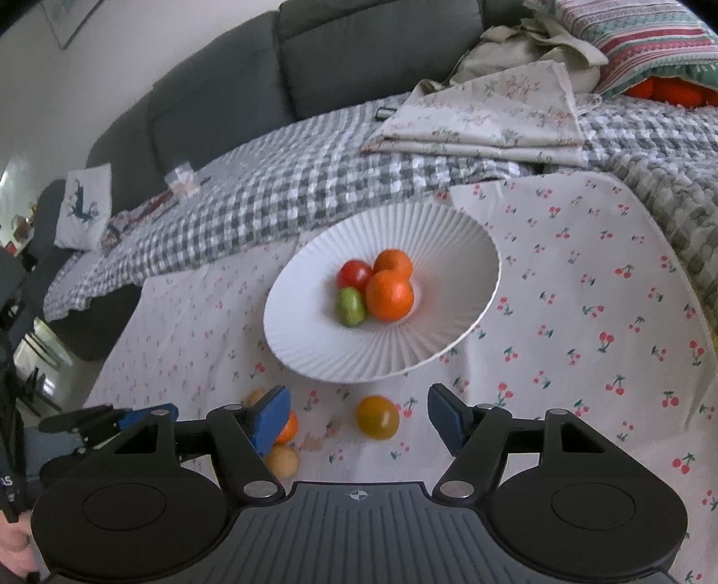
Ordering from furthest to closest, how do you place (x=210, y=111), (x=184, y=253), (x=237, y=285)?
1. (x=210, y=111)
2. (x=184, y=253)
3. (x=237, y=285)

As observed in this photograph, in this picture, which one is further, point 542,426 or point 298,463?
point 298,463

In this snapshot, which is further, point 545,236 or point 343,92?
point 343,92

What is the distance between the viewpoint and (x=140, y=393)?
14.44 inches

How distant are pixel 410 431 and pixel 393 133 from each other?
36.6cm

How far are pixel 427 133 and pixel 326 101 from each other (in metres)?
0.532

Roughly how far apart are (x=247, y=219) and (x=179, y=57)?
110.3 cm

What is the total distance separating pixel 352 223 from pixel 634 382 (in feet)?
0.998

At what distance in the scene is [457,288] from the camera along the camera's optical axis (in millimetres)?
262

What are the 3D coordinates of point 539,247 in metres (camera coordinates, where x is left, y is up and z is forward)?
(-0.164, 0.057, 0.273)

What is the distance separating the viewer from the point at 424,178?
0.382 meters

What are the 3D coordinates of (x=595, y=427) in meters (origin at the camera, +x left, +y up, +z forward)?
(-0.146, -0.072, 0.161)

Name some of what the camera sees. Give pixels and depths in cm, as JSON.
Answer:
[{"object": "white plate", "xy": [448, 341], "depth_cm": 21.0}, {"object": "yellow-green tomato", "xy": [378, 417], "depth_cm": 21.1}]

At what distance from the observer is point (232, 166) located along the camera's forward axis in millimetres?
721

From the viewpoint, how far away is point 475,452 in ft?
0.224

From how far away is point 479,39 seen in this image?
556 mm

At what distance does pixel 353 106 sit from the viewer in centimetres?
73.0

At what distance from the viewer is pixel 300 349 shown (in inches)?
10.40
